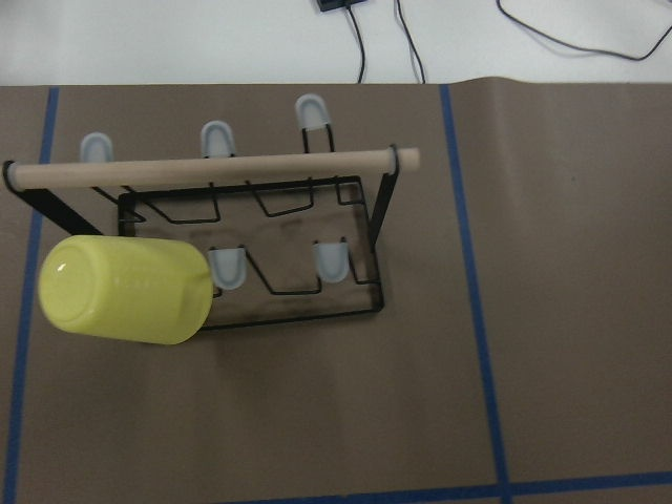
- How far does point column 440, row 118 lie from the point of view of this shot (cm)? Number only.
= 50.3
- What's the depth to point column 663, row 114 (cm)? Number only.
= 51.7
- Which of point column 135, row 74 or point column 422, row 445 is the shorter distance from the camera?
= point column 422, row 445
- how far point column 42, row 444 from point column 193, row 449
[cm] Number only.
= 12.5
